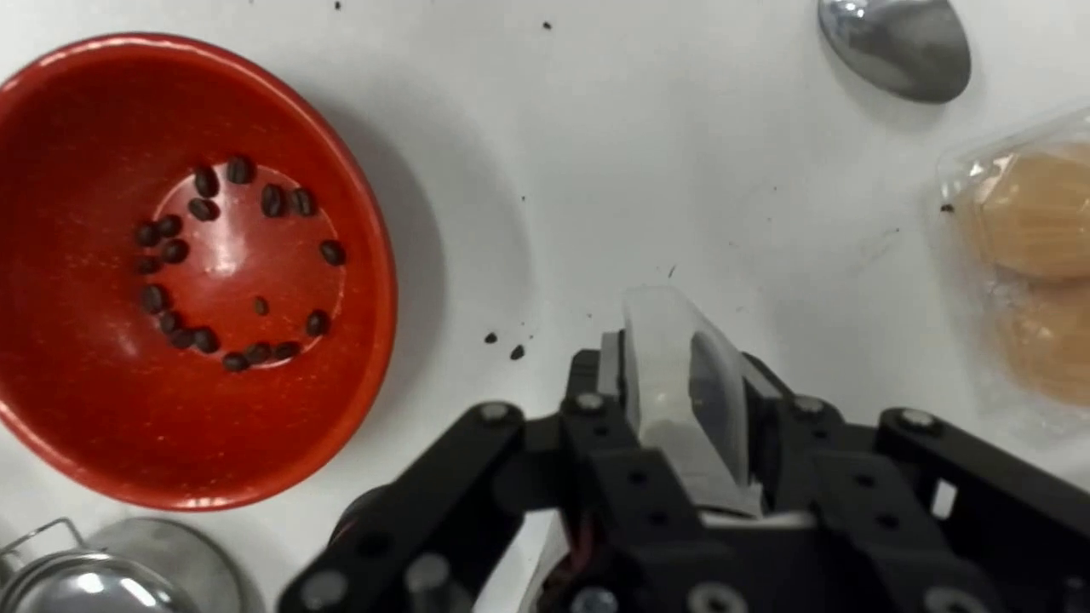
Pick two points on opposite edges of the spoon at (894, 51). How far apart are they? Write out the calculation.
Physical size ≈ 4.6 cm
Opposite edges: (835, 51), (968, 51)
Size in pixels = 968 − 835 = 133 px
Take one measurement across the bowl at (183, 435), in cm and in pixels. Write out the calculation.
Physical size ≈ 16.4 cm
Opposite edges: (197, 41), (197, 509)
Size in pixels = 509 − 41 = 468 px
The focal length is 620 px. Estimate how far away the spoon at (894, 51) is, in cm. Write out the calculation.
Depth = focal length × physical size / size in pixels = 620 × 4.6 / 133 = 21.4 cm
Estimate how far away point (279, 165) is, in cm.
25.7
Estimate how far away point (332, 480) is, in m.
0.289
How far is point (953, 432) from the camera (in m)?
0.121
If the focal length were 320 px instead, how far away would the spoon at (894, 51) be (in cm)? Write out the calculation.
Depth = focal length × physical size / size in pixels = 320 × 4.6 / 133 = 11.1 cm
